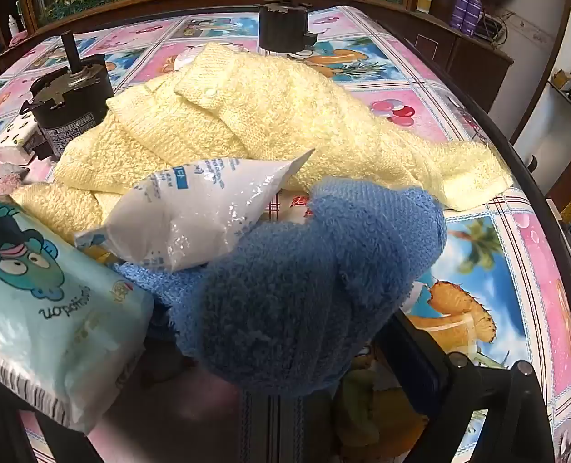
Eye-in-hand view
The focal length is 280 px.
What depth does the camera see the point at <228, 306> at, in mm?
64
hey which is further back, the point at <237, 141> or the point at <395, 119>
point at <395, 119>
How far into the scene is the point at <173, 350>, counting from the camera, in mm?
100
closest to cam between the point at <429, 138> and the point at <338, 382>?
point at <338, 382>
